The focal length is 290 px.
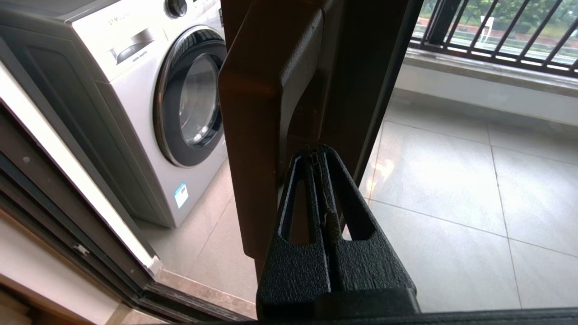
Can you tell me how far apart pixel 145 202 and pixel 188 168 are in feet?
0.68

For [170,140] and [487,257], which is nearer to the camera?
[170,140]

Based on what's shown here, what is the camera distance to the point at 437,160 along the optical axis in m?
1.49

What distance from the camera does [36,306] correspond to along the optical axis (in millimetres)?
926

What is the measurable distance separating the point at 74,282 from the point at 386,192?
3.904 ft

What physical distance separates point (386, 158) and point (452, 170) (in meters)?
0.33

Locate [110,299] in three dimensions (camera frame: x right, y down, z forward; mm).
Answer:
(-552, 433, 897)

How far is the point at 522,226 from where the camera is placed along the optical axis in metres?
1.25

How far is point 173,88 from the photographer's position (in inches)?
33.11

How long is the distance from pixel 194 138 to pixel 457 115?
1.51 m

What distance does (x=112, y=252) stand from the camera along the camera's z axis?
2.684ft

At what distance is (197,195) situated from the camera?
1229 millimetres

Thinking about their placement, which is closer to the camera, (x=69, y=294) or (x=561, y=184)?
(x=69, y=294)

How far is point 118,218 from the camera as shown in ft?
2.69

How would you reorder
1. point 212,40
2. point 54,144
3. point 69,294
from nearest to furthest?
point 54,144 < point 69,294 < point 212,40

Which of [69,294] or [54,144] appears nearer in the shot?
[54,144]

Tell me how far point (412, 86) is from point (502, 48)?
0.47 meters

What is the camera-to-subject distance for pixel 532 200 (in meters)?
1.34

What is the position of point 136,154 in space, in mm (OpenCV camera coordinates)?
(-442, -19, 844)

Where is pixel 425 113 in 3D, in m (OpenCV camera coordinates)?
(0.813, -0.284, 1.736)

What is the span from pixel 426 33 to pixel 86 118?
167.5 cm

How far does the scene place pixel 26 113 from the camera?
528 mm

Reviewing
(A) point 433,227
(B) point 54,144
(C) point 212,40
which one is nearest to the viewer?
(B) point 54,144
